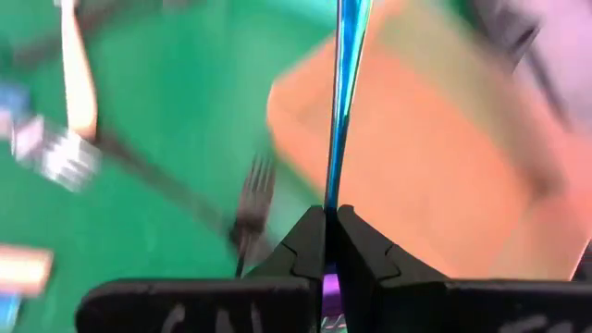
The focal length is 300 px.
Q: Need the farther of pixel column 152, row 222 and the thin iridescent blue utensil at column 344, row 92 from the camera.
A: I'd go with pixel column 152, row 222.
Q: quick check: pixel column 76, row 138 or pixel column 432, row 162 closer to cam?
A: It's pixel column 76, row 138.
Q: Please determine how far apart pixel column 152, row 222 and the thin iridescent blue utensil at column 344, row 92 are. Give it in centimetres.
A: Estimated: 23.0 cm.
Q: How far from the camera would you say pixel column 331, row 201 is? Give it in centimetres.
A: About 10.2 cm from the camera.
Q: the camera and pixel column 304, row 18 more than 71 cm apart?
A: No.
